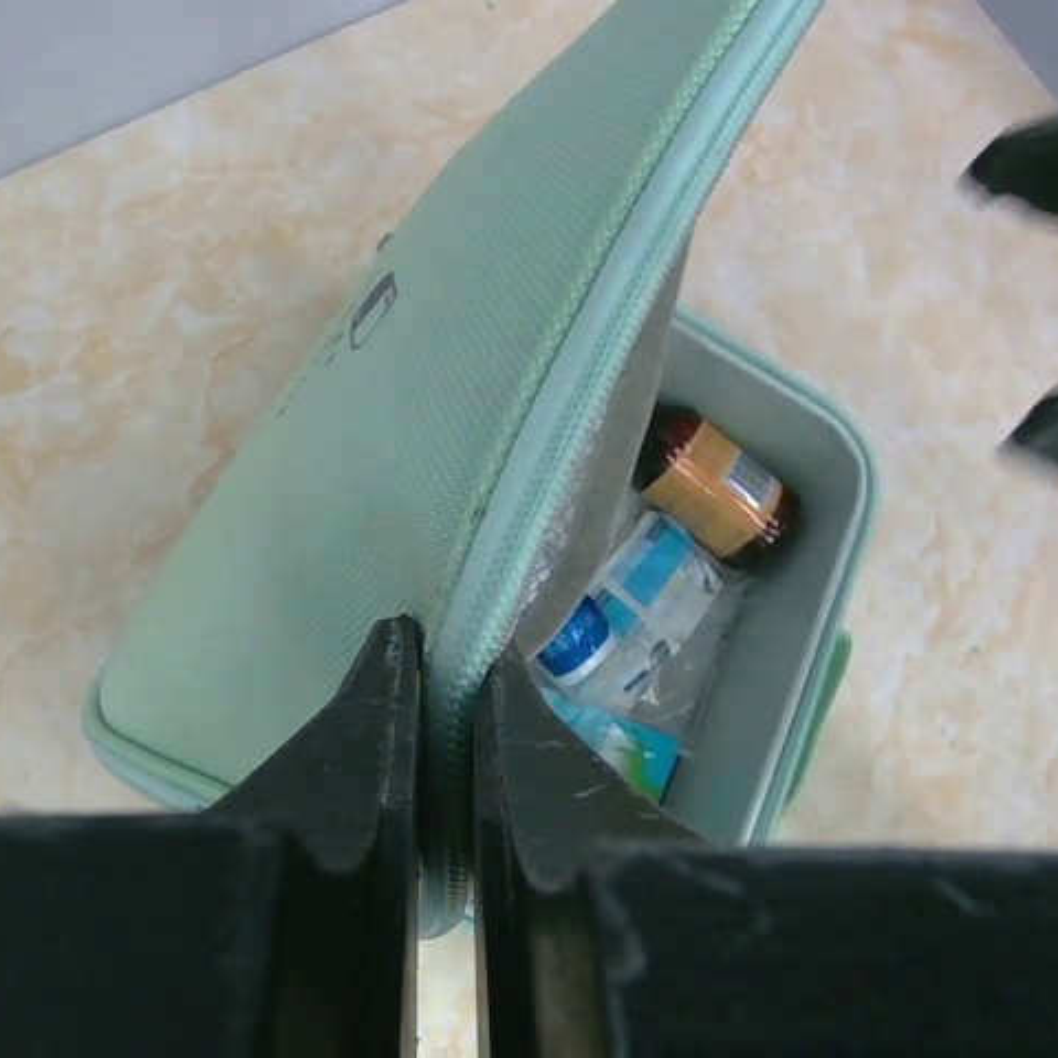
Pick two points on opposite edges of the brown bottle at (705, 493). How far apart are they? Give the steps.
Real size: about 4.1 cm
Endpoints: (682, 523), (741, 451)
Size in pixels = sqrt((741 - 682)^2 + (523 - 451)^2) = 93 px
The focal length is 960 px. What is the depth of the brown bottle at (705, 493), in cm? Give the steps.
Depth = focal length * real size / size in pixels = 960 * 4.1 / 93 = 42.3 cm
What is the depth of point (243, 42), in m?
0.46
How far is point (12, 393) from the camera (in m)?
0.41
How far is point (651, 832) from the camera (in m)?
0.08
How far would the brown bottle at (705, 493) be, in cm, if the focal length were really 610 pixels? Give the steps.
Depth = focal length * real size / size in pixels = 610 * 4.1 / 93 = 26.9 cm
